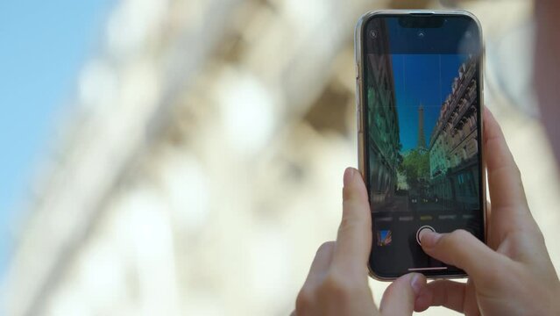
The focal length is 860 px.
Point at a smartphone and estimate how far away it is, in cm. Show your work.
Pixel: (421, 134)
Endpoints: (421, 10), (421, 271)
Size in pixels = 271 - 10 = 261 px
Actual size ≈ 14.4 cm
Distance from the camera = focal length × actual size / size in pixels = 860 × 14.4 / 261 = 47.4 cm
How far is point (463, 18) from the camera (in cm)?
48.2
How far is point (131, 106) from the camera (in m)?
0.634
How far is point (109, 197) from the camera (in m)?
0.631
